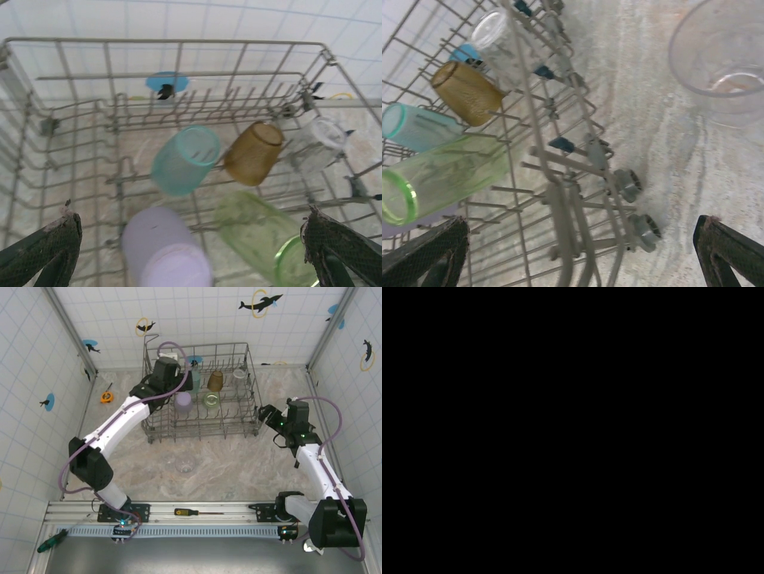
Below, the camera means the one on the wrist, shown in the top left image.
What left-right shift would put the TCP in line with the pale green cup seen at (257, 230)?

right by 7.0 cm

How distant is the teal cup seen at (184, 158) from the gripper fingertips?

17.1 cm

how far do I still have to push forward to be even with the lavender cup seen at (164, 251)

5.8 cm

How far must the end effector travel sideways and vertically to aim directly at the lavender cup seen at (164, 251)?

left by 2.2 cm / down by 9.0 cm

